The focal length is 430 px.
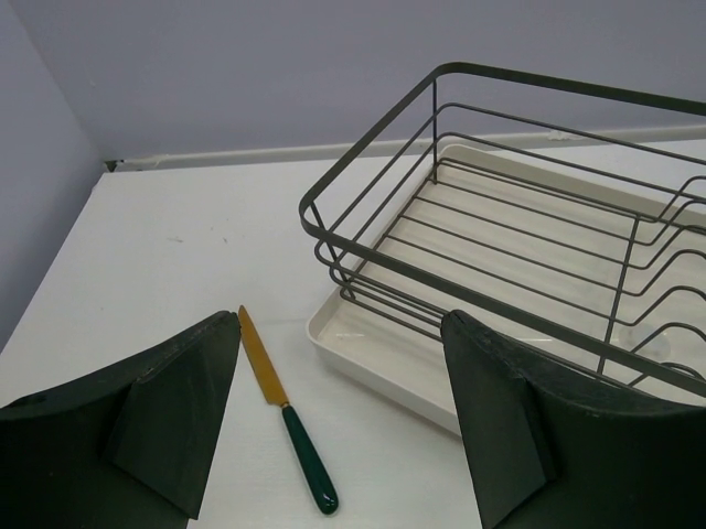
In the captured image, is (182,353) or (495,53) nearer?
(182,353)

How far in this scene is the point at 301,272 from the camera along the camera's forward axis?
1.385 feet

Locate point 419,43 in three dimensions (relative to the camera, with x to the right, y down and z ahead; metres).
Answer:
(0.072, -0.258, 0.486)

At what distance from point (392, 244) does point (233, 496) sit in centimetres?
23.4

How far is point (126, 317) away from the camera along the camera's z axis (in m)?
0.39

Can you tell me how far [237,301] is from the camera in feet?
1.32

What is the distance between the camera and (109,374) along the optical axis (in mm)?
90

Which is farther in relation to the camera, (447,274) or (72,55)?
(72,55)

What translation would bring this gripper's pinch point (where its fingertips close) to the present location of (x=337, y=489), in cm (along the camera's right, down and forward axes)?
(-0.7, 13.3, 14.3)

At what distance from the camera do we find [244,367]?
35.7 cm

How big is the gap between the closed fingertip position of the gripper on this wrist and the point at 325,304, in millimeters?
192

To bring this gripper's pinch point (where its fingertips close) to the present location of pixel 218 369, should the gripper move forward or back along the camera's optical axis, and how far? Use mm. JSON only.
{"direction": "back", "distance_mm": 21}

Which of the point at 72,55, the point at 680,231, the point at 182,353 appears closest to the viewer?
the point at 182,353

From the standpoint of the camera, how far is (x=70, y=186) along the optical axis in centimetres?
51.9

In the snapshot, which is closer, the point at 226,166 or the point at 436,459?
the point at 436,459

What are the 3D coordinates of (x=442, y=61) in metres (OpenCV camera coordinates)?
(0.102, -0.246, 0.502)

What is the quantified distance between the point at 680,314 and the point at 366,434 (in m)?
0.27

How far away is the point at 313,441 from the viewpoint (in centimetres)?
31.4

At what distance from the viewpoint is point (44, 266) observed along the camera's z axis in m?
0.47

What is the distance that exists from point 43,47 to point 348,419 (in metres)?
0.52

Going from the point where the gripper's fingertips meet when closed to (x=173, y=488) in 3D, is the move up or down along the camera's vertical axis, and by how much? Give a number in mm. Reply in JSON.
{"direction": "down", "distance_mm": 34}

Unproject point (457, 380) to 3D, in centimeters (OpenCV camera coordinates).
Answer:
(3.2, 3.5, 13.5)

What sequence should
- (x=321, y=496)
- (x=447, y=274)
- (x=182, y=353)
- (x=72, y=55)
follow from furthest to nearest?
(x=72, y=55), (x=447, y=274), (x=321, y=496), (x=182, y=353)

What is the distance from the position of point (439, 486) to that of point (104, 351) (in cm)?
29.7

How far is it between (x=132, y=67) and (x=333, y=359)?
0.42m

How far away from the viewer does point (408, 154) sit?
55.7 cm

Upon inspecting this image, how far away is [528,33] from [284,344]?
0.43 metres
